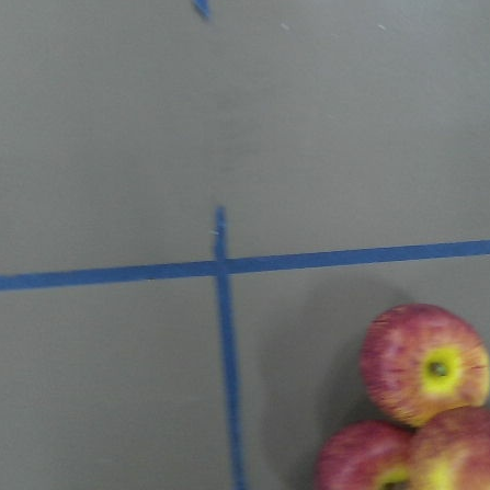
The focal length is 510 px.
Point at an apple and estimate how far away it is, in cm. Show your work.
Pixel: (423, 359)
Edges: (364, 380), (482, 341)
Size in the image = sqrt((482 - 364)^2 + (380 - 341)^2) = 124 px
Actual size ≈ 6.7 cm
Distance = focal length * actual size / size in the image = 510 * 6.7 / 124 = 27.6 cm
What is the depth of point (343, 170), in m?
0.341
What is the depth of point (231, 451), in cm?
31.5
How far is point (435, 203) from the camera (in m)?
0.343
